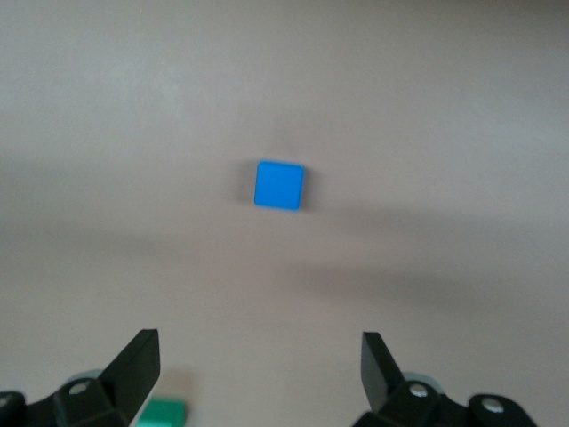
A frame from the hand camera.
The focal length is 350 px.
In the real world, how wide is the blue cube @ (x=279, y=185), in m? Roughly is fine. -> ~0.05 meters
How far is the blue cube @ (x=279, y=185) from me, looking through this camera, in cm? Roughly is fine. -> ~37 centimeters
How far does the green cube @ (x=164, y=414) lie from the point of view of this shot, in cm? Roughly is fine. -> ~47 centimeters
